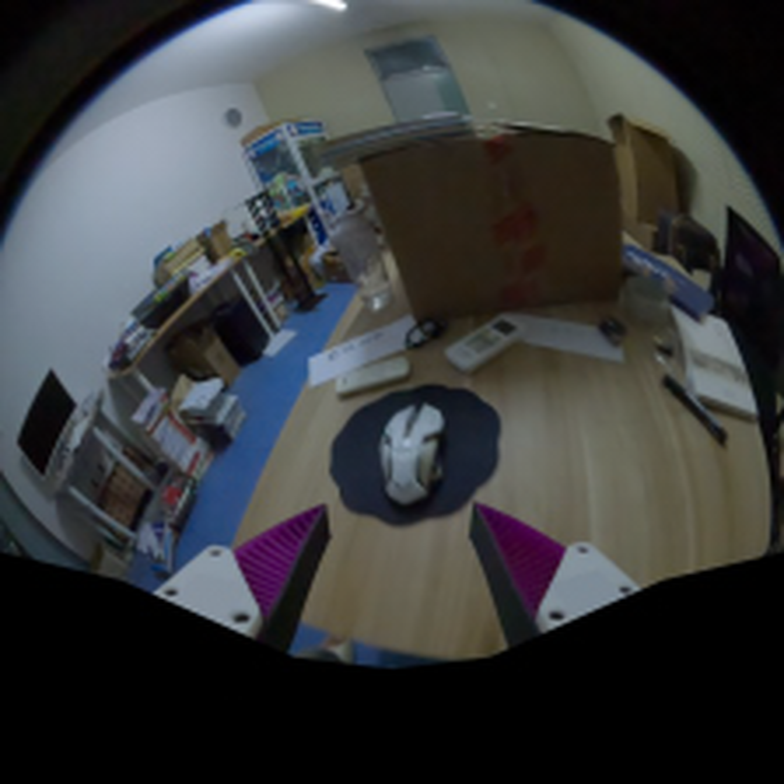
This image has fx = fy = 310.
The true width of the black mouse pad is 212mm.
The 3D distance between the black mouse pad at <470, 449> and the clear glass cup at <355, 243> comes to 430mm.
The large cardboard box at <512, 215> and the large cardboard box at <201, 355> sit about 1994mm from each other.
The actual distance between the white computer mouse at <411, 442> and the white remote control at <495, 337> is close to 227mm.
